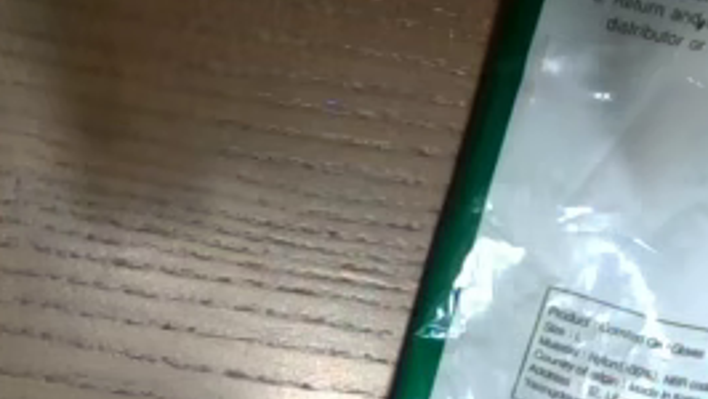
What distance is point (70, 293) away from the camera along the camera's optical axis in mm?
147

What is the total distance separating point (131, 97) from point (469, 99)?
0.054 m

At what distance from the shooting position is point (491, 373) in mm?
143

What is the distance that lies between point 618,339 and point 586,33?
4.9 centimetres

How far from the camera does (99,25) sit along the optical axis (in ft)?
0.435

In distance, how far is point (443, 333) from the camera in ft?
0.472

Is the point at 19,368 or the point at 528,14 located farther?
the point at 19,368

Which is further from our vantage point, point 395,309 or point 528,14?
point 395,309

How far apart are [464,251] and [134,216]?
0.054 meters

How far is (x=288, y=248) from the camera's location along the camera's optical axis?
0.146 m

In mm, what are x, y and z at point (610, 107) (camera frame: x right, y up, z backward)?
(38, 14, -129)

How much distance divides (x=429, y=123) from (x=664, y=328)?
5.0cm

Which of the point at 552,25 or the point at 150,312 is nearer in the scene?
the point at 552,25

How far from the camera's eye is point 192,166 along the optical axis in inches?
5.53

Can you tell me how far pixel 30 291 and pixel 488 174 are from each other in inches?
3.12

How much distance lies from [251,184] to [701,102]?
0.231 ft

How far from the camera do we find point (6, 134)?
13.8 cm

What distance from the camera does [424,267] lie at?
0.486 ft

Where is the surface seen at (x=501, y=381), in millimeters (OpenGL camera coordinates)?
(25, -30, -143)

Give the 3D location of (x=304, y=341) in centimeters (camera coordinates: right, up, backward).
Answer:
(-0.9, -2.5, -15.2)

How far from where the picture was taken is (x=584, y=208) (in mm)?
134
